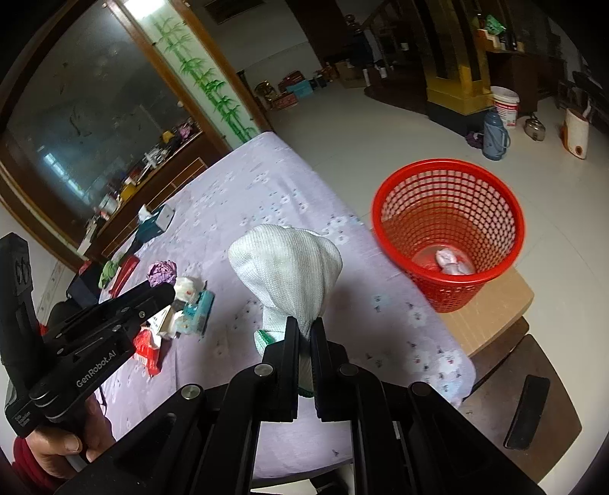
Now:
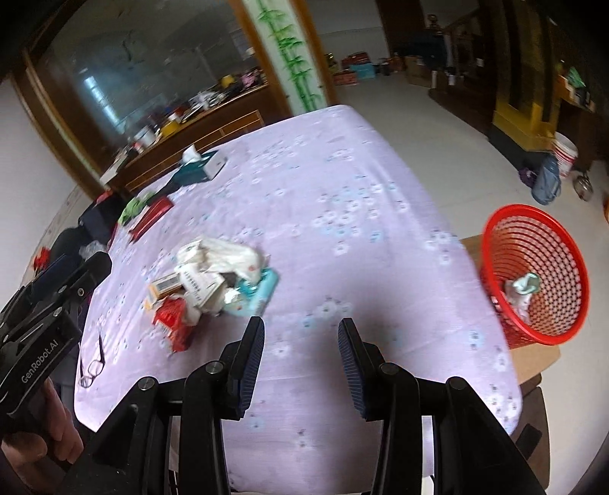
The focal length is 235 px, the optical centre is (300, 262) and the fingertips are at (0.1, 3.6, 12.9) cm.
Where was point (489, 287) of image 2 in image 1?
[388, 251]
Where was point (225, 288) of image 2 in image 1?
[174, 313]
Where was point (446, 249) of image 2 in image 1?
[341, 230]
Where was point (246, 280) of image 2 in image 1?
[188, 303]
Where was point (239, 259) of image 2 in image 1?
[179, 287]
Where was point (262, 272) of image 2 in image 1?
[199, 294]
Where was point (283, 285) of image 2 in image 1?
[217, 301]
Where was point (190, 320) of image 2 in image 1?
[155, 345]
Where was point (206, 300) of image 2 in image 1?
[161, 325]
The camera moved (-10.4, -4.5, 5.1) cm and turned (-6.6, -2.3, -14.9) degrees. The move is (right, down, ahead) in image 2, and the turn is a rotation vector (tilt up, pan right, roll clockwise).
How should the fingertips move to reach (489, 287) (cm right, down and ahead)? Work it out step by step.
Same point in image 1: (388, 251)
Lens distortion: too large to triangulate
Depth by eye ≈ 20.3 cm
Right of the camera ≈ 21.8 cm
Down from the camera ≈ 2.8 cm
Offset = (right, down, depth) - fingertips = (21.8, 2.8, 20.3) - (0.1, 3.6, 12.9) = (21.7, -0.8, 7.4) cm
Would closing now pinch that exact spot? no
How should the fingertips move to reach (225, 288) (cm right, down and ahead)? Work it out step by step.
Same point in image 1: (174, 313)
Lens distortion: too large to triangulate
Depth by eye ≈ 30.1 cm
Right of the camera ≈ -9.9 cm
Down from the camera ≈ 3.4 cm
Offset = (right, down, depth) - fingertips = (-9.9, 3.4, 30.1) - (0.1, 3.6, 12.9) = (-10.0, -0.2, 17.2) cm
Would closing now pinch that exact spot? no
